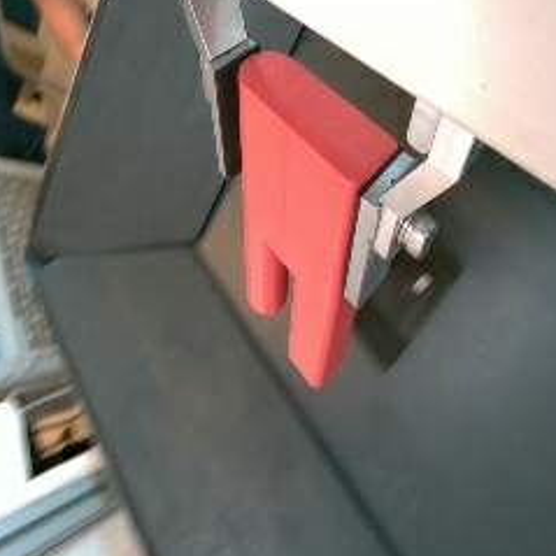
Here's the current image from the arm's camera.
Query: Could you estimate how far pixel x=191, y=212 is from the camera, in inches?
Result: 20.9 inches
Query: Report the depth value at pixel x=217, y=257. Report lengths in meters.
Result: 0.531 meters
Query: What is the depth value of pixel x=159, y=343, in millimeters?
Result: 489 millimeters
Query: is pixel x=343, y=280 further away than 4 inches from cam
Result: Yes
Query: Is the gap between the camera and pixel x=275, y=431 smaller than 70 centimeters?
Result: Yes
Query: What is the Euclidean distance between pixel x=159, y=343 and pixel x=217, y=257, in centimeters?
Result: 12.2 centimeters
